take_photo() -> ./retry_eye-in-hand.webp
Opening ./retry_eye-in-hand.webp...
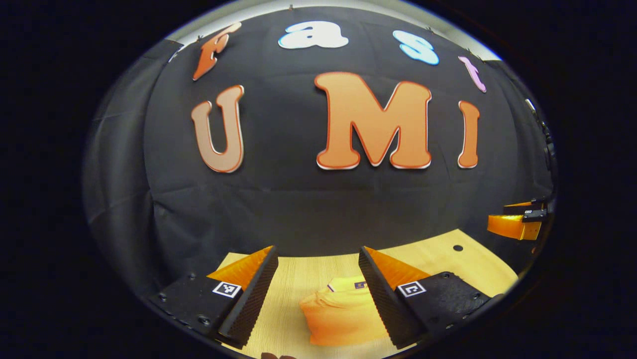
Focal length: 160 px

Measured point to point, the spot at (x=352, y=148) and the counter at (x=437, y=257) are 23.2 inches apart.
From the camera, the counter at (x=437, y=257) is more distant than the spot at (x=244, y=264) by 13.2 inches.
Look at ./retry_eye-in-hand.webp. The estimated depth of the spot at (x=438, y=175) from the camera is 17.0 inches.
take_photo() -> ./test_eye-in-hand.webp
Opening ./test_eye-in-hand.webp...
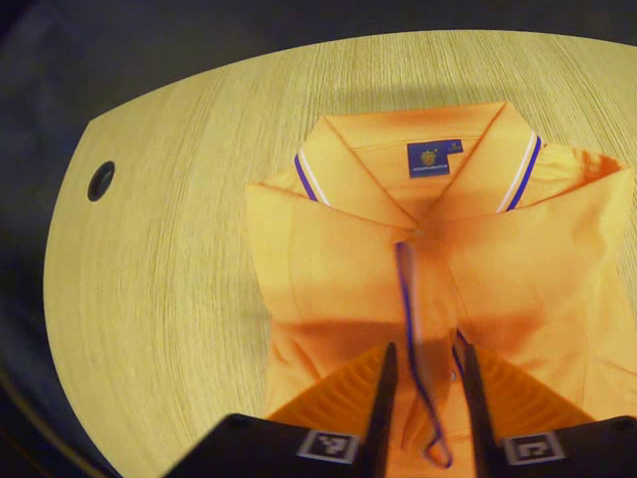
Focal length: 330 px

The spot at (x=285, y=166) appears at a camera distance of 10.1 inches.
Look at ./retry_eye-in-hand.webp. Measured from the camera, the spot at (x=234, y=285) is 2.7 inches away.
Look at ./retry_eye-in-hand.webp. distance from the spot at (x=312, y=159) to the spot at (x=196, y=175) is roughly 18.5 inches
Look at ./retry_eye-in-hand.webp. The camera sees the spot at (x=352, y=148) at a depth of 16.8 inches.
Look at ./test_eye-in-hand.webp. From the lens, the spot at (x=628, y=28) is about 5.8 inches away.
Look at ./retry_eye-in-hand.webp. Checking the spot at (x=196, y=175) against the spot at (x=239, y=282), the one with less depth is the spot at (x=239, y=282).
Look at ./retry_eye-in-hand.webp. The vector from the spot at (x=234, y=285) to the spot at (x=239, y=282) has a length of 0.4 inches.
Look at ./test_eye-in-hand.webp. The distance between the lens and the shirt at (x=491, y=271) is 6.4 inches.
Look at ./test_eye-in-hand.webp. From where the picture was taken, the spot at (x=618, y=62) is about 7.1 inches away.
